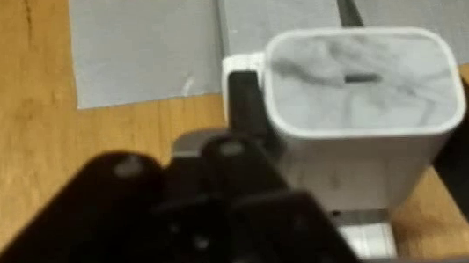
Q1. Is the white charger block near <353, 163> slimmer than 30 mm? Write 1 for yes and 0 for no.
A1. 0

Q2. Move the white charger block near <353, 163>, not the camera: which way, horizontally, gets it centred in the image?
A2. left

